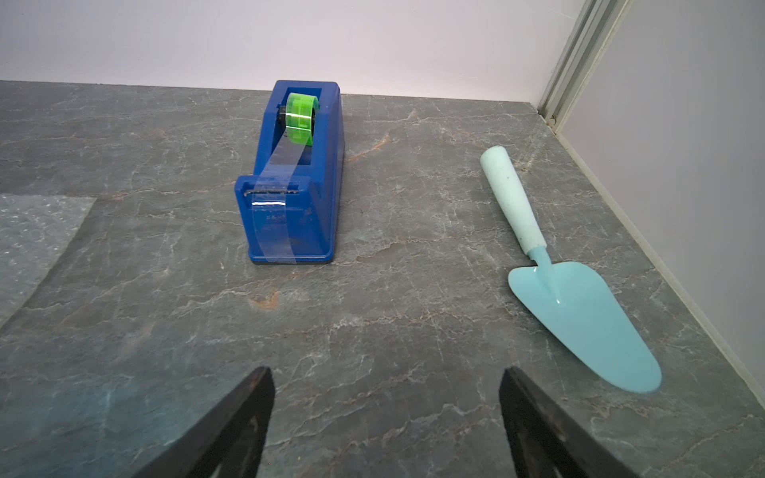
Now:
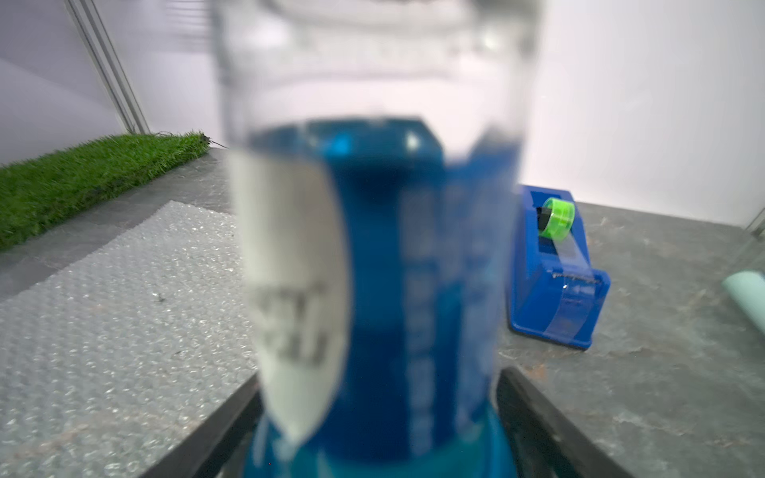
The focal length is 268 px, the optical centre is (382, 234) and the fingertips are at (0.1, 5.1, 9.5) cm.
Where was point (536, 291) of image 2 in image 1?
[249, 214]
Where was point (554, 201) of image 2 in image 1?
[295, 97]
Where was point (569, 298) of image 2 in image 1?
[271, 215]
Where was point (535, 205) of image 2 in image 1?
[280, 105]
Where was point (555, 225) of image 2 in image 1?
[297, 127]
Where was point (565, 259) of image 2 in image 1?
[271, 169]
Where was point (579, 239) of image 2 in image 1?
[318, 140]
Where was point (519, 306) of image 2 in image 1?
[251, 233]
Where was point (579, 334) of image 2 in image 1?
[300, 250]
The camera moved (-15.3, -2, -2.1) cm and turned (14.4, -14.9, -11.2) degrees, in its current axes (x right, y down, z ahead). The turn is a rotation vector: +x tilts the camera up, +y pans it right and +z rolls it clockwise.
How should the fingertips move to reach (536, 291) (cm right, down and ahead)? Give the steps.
Match in image 1: (249, 214)
Lens distortion: small
With the camera's turn undone = (249, 214) rotated by (-14.4, 14.9, 11.2) degrees = (327, 264)
Disparity in x = 327 - 536 = -209 px
Pixels from centre = 327 - 382 = -55 px
Depth = (focal length * move right - pixels from centre * move ahead) / disparity = (268 * (-15.3) - (-55) * (-2.1)) / (-209) = (-4100.4 - 115.5) / (-209) = -4215.9 / (-209) = 20.2 cm
Right of the camera ~ 11.6 cm
Down from the camera ~ 4.0 cm
From the fingertips = (right, down, depth) - fingertips = (11.6, 4.0, 20.2) - (0.1, 5.1, 9.5) = (11.5, -1.1, 10.7) cm
Would closing now pinch that exact spot? no
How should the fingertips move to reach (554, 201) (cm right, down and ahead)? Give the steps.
Match in image 1: (295, 97)
Lens distortion: small
With the camera's turn undone = (295, 97) rotated by (-14.4, 14.9, 11.2) degrees = (390, 171)
Disparity in x = 390 - 554 = -164 px
Pixels from centre = 390 - 382 = 8 px
Depth = (focal length * move right - pixels from centre * move ahead) / disparity = (268 * (-15.3) - 8 * (-2.1)) / (-164) = (-4100.4 - (-16.8)) / (-164) = -4083.6 / (-164) = 24.9 cm
Right of the camera ~ 16.0 cm
Down from the camera ~ -2.8 cm
From the fingertips = (right, down, depth) - fingertips = (16.0, -2.8, 24.9) - (0.1, 5.1, 9.5) = (15.9, -7.9, 15.4) cm
Would closing now pinch that exact spot? no
